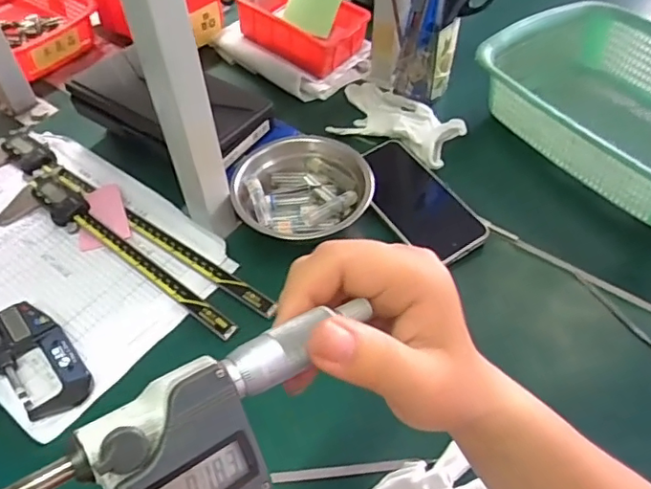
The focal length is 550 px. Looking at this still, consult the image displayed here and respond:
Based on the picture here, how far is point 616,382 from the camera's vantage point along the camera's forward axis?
448mm

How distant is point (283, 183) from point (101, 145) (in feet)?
0.73

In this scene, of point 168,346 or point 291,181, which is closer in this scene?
point 168,346

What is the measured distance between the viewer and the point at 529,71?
24.28 inches

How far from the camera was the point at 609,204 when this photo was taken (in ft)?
1.72

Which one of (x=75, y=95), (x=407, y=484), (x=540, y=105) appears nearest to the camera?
(x=407, y=484)

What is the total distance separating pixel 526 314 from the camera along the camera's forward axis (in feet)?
1.68

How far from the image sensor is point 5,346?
0.45 meters

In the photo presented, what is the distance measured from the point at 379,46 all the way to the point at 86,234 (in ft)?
1.24

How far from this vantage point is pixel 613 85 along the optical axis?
2.134 feet

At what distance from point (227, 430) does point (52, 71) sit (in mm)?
666

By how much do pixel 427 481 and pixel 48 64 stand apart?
637 mm

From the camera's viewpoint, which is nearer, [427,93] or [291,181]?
[291,181]

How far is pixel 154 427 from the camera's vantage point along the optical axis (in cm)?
15.8

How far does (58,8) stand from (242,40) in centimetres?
28.2

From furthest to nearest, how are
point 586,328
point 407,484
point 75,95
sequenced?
point 75,95 > point 586,328 > point 407,484

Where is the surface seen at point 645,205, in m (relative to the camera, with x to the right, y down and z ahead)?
(0.285, -0.035, 0.486)

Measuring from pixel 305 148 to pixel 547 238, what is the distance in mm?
262

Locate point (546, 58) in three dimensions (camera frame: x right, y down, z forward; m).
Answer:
(0.256, -0.215, 0.640)

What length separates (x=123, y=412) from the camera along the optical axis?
16.0 cm

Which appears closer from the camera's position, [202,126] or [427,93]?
[202,126]

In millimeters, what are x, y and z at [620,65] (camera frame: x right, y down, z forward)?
(369, -223, 686)

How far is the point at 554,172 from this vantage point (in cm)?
56.2
